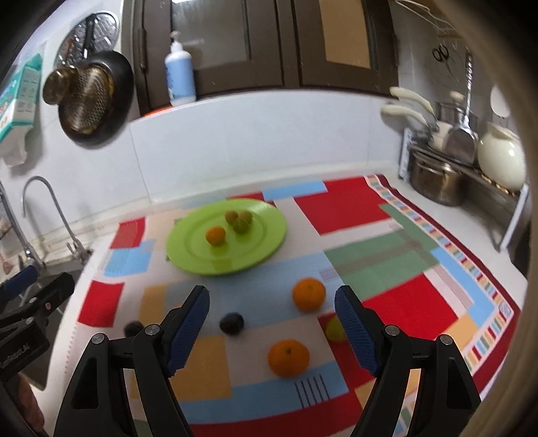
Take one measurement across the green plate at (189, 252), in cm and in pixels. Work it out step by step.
True span ≈ 21.9 cm
Opposite edges: (166, 252), (286, 222)
Span in pixels = √((286 − 166)² + (252 − 222)²) = 124 px
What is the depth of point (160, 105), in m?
0.380
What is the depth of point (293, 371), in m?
0.161
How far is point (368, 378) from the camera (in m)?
0.158
